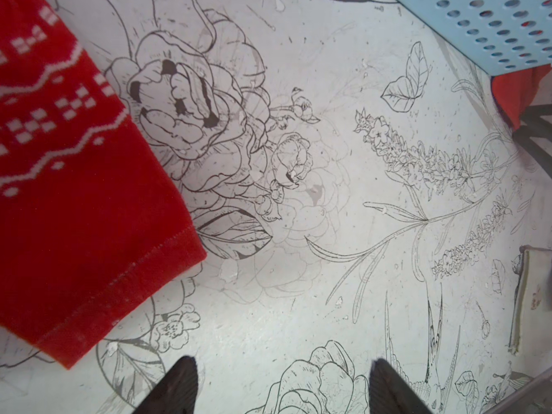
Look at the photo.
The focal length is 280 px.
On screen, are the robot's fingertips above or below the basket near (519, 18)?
In the image, the robot's fingertips are below the basket near (519, 18).
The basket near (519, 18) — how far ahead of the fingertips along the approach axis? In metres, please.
Still 0.18 metres.
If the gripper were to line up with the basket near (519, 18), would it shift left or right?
Right!
